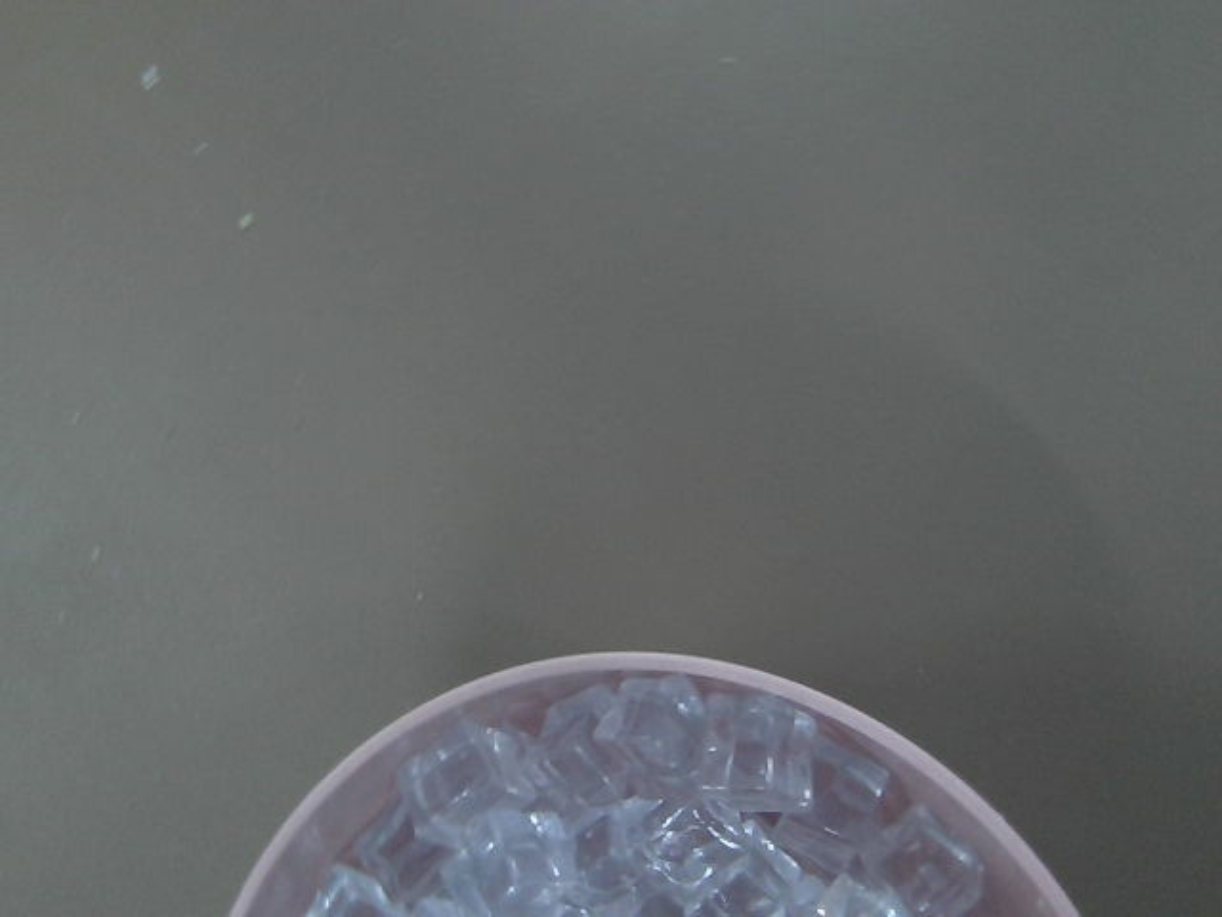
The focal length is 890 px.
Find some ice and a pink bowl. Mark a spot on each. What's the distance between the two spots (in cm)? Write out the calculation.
Ice: at (757, 768), depth ≈ 21.4 cm
Pink bowl: at (1020, 889), depth ≈ 18.6 cm
Difference in the image plane ≈ 5.3 cm
Depth difference = 21.4 - 18.6 = 2.8 cm
Total distance = sqrt(difference in the image plane^2 + depth difference^2) = sqrt(5.3^2 + 2.8^2) = 6.0 cm
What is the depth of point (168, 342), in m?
0.321
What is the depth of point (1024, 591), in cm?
27.0
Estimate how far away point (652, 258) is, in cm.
29.7
